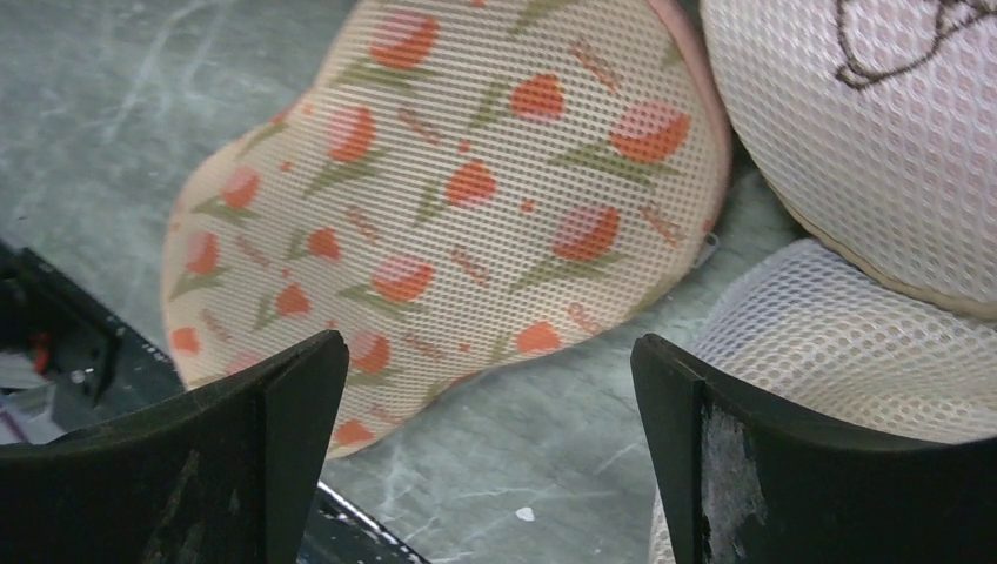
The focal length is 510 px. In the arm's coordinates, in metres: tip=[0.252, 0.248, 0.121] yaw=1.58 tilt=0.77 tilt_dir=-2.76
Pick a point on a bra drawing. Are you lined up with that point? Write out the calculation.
Bra drawing: at (876, 79)
Going straight down, the gripper lands at: (554, 295)
Gap right in the image ≈ 0.098 m
Gap up in the image ≈ 0.072 m
Image right, in the arm's axes = (cos(yaw), sin(yaw)) = (cos(1.58), sin(1.58)) = (-0.009, 1.000)
Image up, in the arm's axes = (-sin(yaw), cos(yaw)) = (-1.000, -0.009)
Move = gap right × image right + gap up × image up = 0.098 × (-0.009, 1.000) + 0.072 × (-1.000, -0.009) = (-0.073, 0.097) m
New position = tip + move = (0.252, 0.248) + (-0.073, 0.097) = (0.179, 0.345) m
Length of the move = √((-0.073)² + 0.097²) = 0.121 m
Lined up (within 0.02 m)? 0.121 ≥ 0.02, so no
